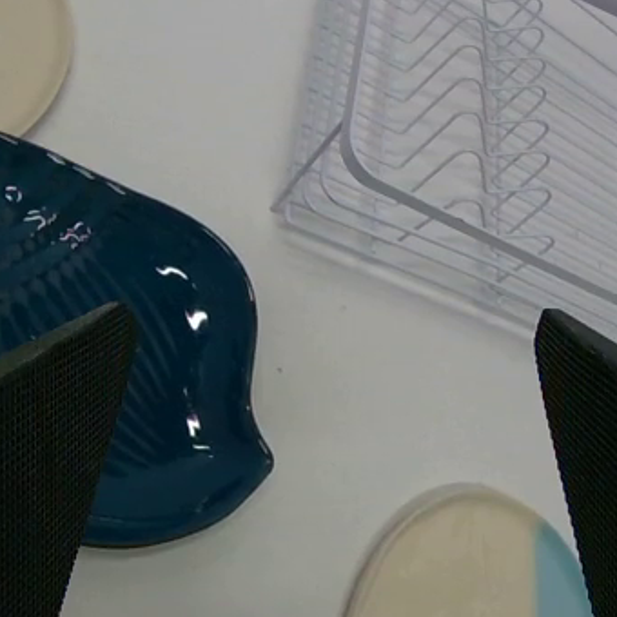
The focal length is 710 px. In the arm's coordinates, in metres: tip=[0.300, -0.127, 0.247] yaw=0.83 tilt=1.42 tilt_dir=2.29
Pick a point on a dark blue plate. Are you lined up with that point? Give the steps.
Dark blue plate: pixel (180, 356)
Where the gripper would land, going straight down: (53, 473)
Error right in the picture: about 0.044 m
Error up in the picture: about 0.058 m
Picture right, in the arm's axes = (cos(yaw), sin(yaw)) = (cos(0.83), sin(0.83)) = (0.675, 0.738)
Picture up, in the arm's axes = (-sin(yaw), cos(yaw)) = (-0.738, 0.675)
Move = error right * picture right + error up * picture up = 0.044 * (0.675, 0.738) + 0.058 * (-0.738, 0.675) = (-0.013, 0.072) m
Target = tip + move = (0.300, -0.127) + (-0.013, 0.072) = (0.287, -0.055) m
Distance to move = sqrt((-0.013)^2 + 0.072^2) = 0.073 m
Lined up (within 0.02 m)? 0.073 >= 0.02, so no
